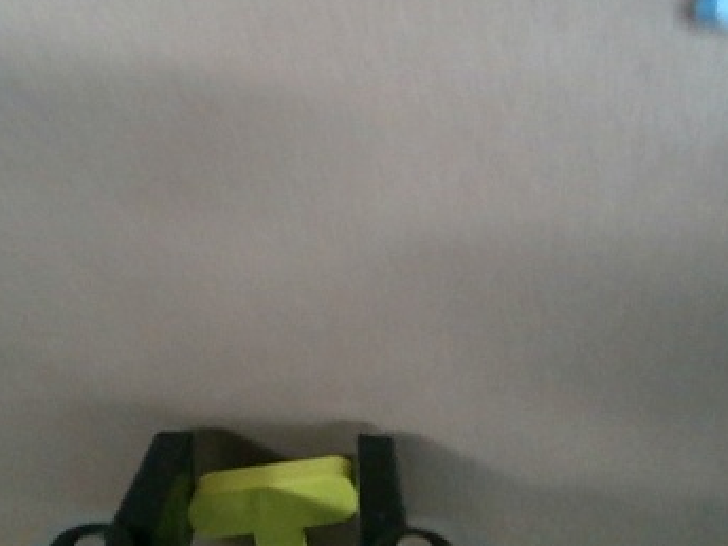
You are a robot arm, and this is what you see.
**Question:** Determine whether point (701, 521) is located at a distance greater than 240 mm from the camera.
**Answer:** No

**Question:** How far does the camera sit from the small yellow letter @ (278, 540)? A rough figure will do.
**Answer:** 153 mm

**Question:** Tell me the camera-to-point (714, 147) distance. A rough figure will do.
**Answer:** 153 mm

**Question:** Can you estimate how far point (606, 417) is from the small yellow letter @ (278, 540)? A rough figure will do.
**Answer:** 67 mm

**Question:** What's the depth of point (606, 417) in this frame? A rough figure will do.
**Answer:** 164 mm

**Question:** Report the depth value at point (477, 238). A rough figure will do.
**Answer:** 156 mm

